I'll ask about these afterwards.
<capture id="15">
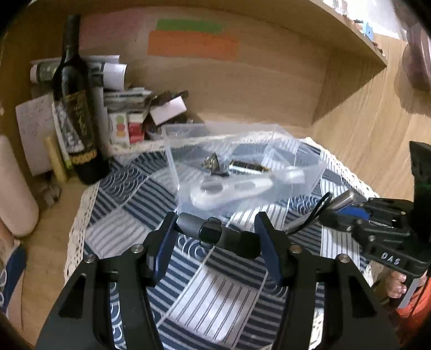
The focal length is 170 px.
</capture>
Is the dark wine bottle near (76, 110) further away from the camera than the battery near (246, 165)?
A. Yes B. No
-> B
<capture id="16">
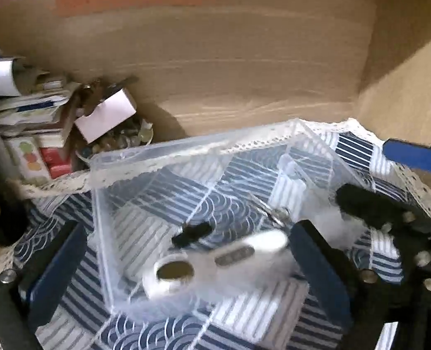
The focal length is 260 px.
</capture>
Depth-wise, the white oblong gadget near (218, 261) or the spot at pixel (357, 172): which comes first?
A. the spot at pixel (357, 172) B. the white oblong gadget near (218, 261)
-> B
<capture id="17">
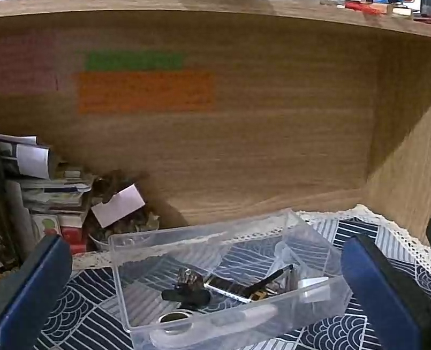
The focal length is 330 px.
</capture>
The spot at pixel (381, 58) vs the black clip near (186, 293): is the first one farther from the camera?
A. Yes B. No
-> A
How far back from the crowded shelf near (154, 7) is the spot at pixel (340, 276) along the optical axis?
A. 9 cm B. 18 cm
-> A
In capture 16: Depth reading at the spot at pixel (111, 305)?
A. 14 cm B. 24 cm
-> A
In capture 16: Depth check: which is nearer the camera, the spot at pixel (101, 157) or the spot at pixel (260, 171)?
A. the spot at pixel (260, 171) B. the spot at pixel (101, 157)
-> B
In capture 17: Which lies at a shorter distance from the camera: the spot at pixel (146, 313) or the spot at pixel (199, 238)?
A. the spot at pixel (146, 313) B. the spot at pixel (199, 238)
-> A
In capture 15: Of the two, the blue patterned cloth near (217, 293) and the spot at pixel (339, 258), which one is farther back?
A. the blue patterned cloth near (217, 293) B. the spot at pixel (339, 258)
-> A
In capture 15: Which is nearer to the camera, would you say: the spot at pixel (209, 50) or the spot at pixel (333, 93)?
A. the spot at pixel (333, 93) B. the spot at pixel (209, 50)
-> B
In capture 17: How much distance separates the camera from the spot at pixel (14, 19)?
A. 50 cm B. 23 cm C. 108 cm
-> B
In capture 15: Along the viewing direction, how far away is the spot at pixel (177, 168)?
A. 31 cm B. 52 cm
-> A
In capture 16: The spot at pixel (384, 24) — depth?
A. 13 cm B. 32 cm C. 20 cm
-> B
